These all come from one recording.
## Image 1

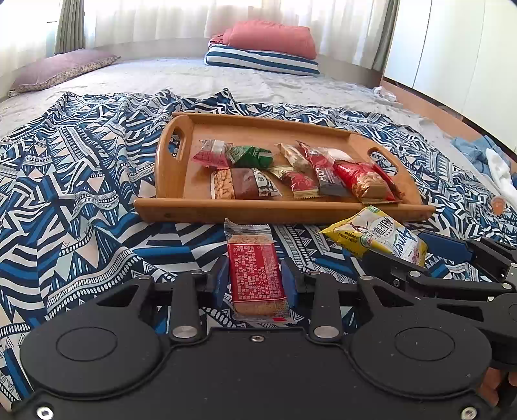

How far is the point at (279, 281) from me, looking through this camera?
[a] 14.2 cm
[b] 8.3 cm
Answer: [a]
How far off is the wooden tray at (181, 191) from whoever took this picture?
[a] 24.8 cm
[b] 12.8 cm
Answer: [a]
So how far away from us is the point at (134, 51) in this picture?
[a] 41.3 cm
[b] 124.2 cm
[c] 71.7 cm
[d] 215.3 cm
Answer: [b]
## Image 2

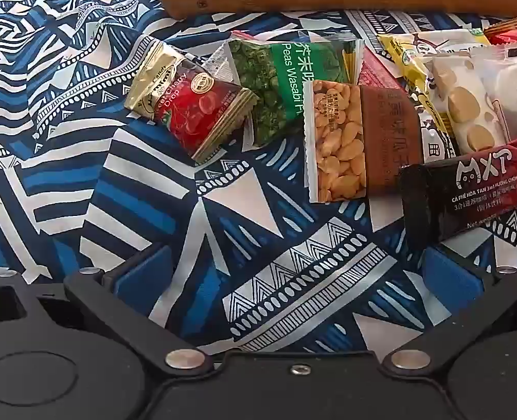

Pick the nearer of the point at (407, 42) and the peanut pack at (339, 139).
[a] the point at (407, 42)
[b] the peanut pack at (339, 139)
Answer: [b]
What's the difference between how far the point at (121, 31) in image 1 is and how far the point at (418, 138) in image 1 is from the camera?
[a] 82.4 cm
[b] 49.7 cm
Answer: [b]
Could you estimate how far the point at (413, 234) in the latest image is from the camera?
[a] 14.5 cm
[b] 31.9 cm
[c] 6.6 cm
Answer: [a]
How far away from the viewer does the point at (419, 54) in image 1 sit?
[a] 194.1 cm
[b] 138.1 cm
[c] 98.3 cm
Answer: [c]
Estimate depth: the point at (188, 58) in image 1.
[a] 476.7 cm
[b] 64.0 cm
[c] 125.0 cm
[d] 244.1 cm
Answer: [c]
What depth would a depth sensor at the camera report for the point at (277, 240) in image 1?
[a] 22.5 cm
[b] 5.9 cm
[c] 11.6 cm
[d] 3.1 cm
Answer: [a]
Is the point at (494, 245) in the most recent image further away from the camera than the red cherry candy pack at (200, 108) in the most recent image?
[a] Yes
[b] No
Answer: [b]
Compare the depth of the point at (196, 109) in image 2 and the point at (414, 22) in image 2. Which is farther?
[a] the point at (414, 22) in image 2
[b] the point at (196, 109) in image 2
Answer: [a]
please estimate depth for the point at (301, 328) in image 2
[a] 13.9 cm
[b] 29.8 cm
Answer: [a]
